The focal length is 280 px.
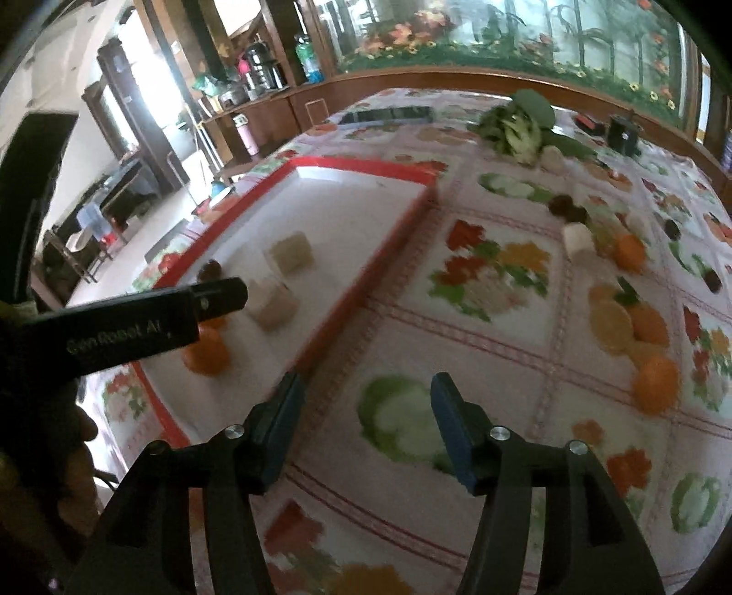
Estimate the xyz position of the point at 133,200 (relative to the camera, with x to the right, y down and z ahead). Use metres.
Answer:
(-3.167, -1.443, 2.694)

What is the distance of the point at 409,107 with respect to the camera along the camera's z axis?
1.377 ft

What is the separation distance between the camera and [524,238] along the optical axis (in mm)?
203

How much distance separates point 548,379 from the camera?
0.14m

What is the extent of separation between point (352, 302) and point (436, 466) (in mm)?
112

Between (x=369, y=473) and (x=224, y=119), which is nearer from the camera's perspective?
(x=369, y=473)

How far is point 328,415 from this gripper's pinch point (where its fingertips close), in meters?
0.05

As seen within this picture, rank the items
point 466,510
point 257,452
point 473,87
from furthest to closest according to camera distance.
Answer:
point 473,87 → point 466,510 → point 257,452

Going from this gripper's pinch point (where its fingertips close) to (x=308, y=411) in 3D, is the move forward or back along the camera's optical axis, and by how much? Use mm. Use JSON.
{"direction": "forward", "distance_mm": 33}

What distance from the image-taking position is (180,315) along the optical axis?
77mm

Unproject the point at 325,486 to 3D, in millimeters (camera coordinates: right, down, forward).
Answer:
(-21, 100, 132)

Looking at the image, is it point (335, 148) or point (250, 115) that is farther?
point (250, 115)

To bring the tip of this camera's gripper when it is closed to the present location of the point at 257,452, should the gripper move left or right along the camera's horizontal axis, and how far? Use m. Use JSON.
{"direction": "left", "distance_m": 0.033}

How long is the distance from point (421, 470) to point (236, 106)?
187.8 centimetres

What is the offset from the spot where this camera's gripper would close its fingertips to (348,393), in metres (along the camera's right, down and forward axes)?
(-0.010, 0.017, 0.035)

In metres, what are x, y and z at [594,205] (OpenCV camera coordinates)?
(0.244, -0.105, 0.208)

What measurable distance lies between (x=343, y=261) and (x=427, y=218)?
0.09m

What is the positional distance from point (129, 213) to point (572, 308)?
4.39m

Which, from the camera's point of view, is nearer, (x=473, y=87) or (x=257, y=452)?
(x=257, y=452)

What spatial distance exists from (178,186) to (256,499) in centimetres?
388.0

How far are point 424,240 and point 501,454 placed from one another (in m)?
0.19

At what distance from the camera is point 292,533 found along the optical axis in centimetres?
11.6

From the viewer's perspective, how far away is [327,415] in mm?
158

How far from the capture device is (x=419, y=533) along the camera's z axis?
10.7 centimetres

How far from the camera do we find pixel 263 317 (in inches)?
7.29

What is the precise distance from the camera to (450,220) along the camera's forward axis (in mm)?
232

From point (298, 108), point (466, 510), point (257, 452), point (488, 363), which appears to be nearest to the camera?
point (257, 452)
